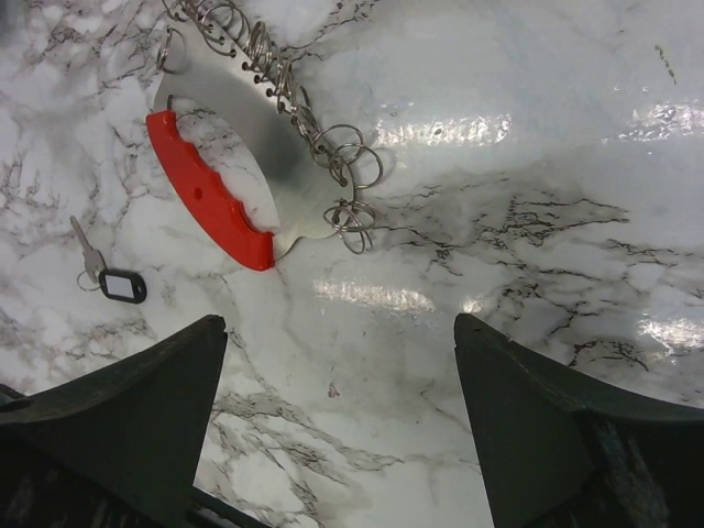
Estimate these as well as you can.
- depth to the silver key: 314 mm
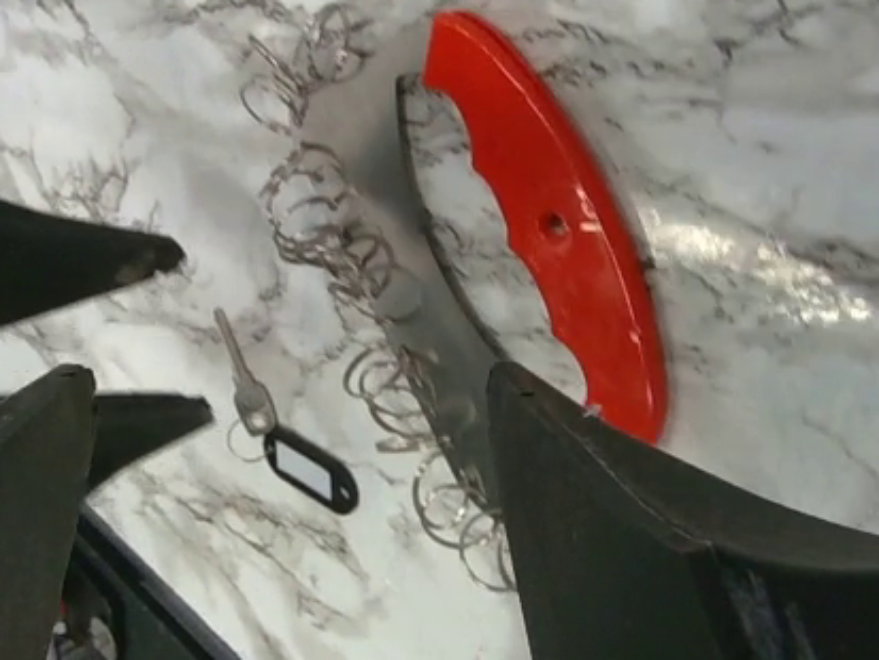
- depth to the silver key: 330 mm
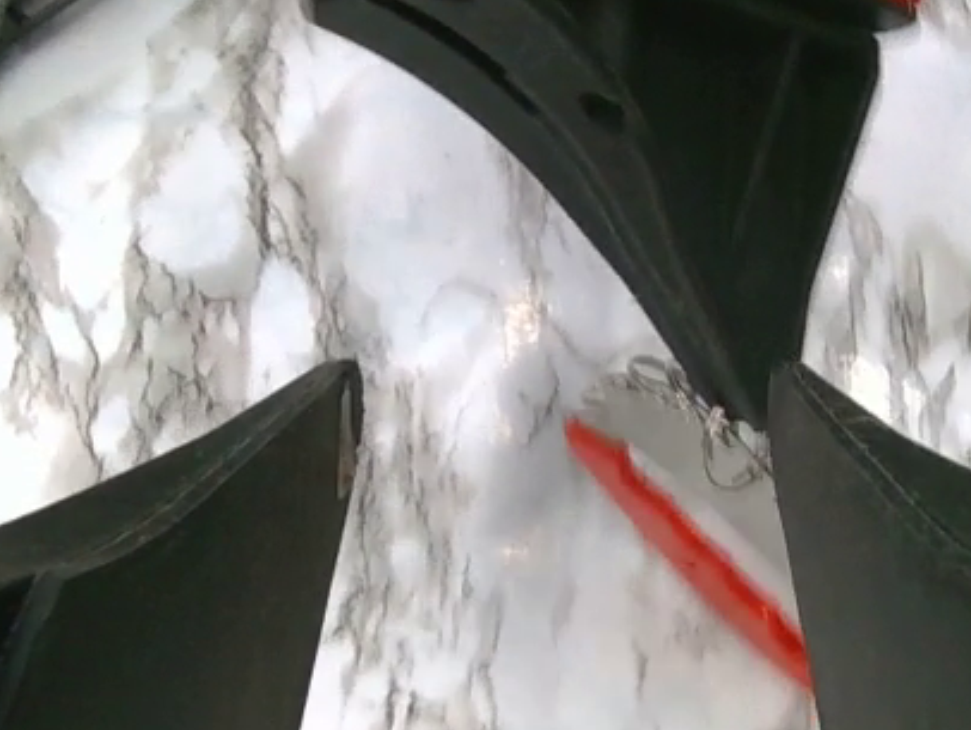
- depth to the red strip at (704, 566): 299 mm
